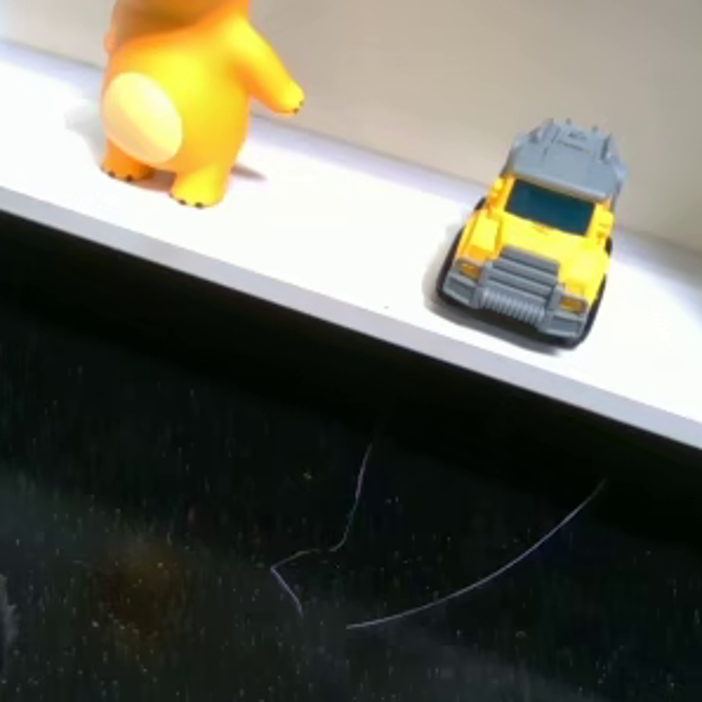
Is the truck narrow enough for gripper fingers that max out at 10 centimeters? (yes/no)
Yes.
How do I get the truck at pixel <538, 227> to the location of the orange duck at pixel <173, 85>? Answer in camera directions: left/right, up/down, forward/back. (in cm) No need to be exact.
Left: 15 centimeters; up: 6 centimeters; forward: 2 centimeters.
